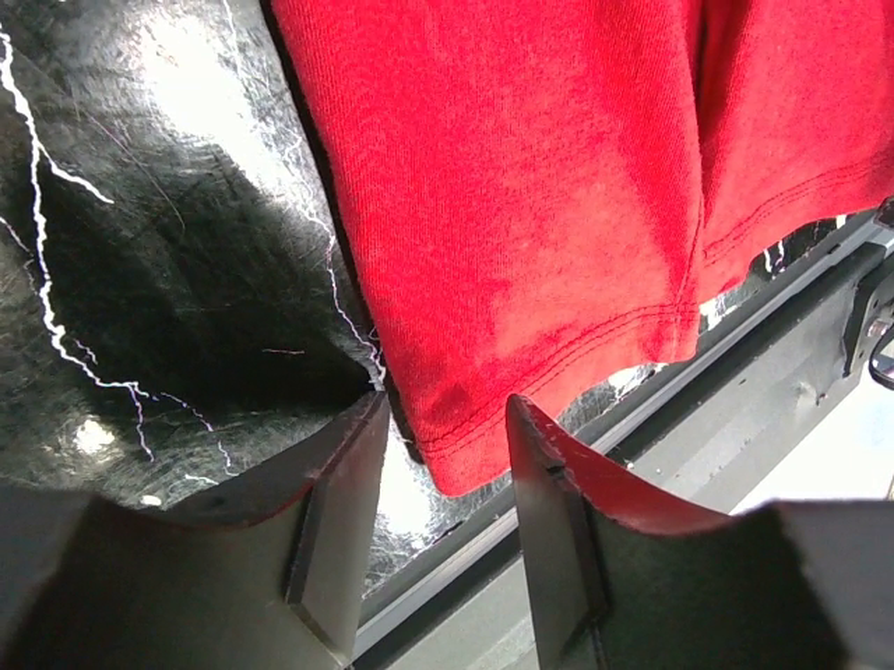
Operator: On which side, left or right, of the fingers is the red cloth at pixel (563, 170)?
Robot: Right.
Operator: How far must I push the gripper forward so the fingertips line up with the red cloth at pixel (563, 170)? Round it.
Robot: About 0.05 m.
